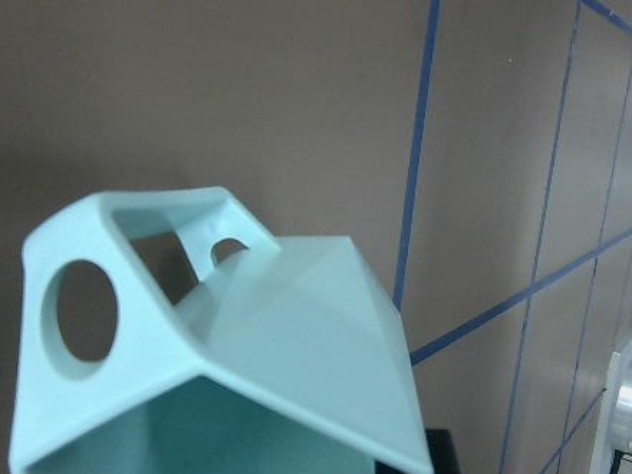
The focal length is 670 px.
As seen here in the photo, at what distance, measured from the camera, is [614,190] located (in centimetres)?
75.5

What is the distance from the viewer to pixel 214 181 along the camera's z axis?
219 mm

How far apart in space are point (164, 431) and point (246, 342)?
66mm

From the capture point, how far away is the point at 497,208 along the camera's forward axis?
0.44 metres

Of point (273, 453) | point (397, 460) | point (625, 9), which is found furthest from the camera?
point (625, 9)

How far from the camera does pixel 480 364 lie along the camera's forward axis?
47.9 cm

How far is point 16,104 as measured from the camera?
15.9 centimetres

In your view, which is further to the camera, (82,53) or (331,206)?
(331,206)

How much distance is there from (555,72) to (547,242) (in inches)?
5.94

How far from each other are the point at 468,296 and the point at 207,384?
0.27 meters

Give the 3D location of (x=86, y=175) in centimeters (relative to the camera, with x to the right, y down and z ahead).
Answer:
(-6.0, -1.6, 17.9)

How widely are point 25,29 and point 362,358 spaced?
0.356 ft

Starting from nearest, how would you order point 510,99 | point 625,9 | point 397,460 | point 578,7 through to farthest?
point 397,460
point 510,99
point 578,7
point 625,9

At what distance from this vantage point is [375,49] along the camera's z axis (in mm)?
281

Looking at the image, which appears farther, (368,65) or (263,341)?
(368,65)

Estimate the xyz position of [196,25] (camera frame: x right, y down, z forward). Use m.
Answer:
(-0.035, -0.062, 0.199)

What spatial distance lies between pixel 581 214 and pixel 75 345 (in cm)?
56.7

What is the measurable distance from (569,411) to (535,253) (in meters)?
0.34

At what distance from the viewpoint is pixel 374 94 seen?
287 mm

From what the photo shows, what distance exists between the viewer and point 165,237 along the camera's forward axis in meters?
0.21

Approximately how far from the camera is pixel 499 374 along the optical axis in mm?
521

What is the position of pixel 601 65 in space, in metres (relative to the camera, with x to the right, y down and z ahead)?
(0.260, -0.157, 0.592)

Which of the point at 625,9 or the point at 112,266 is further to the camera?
the point at 625,9
